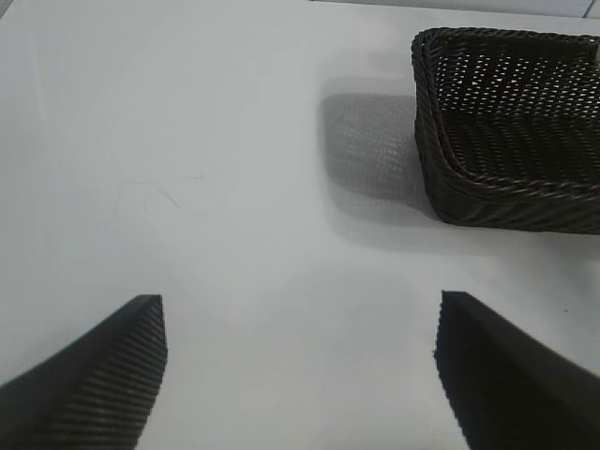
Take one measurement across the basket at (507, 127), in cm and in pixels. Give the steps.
True span: about 19.4 cm
Opposite edges: (505, 30), (505, 227)
Span in pixels = 227 - 30 = 197 px
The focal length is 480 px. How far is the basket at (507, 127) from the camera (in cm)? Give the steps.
Distance from the camera = focal length * true span / span in pixels = 480 * 19.4 / 197 = 47.3 cm
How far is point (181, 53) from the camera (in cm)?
56.9
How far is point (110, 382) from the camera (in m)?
0.082
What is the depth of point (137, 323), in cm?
9.6
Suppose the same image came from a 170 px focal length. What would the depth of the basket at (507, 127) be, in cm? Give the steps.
Distance from the camera = focal length * true span / span in pixels = 170 * 19.4 / 197 = 16.7 cm
